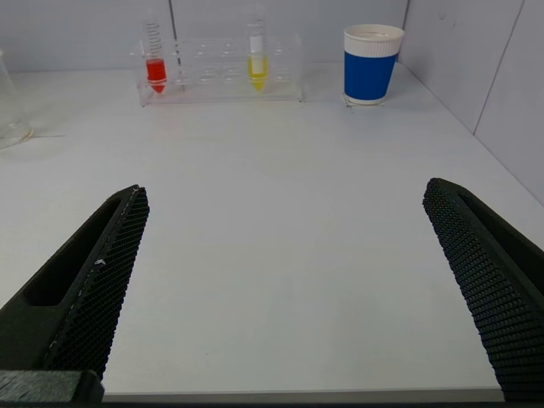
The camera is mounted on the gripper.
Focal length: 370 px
### The point at <151, 87> and the point at <62, 385>: which of them is farther from the lens? Use a full sentence.
When the point at <151, 87> and the point at <62, 385> are compared by camera distance, the farther is the point at <151, 87>.

### Let me know how far beyond the point at <204, 371> the point at <333, 258> sits along the viewing direction. Answer in centimetres. Use a full sentence.
The point at <333, 258> is farther from the camera than the point at <204, 371> by 7.5cm.

### Which one is deeper in the image, the point at <102, 142> or the point at <190, 336>? Use a full sentence.
Of the point at <190, 336> and the point at <102, 142>, the more remote from the camera is the point at <102, 142>.

### What distance is the point at <472, 287> from the camera at in centimetres? Use a full sentence.
The point at <472, 287> lies at roughly 9.9cm from the camera.

### Tell me the distance between the point at <102, 142> and the point at <472, 287>. Answer in centimetres. Use a full sentence.
The Euclidean distance from the point at <102, 142> to the point at <472, 287> measures 44.9cm.

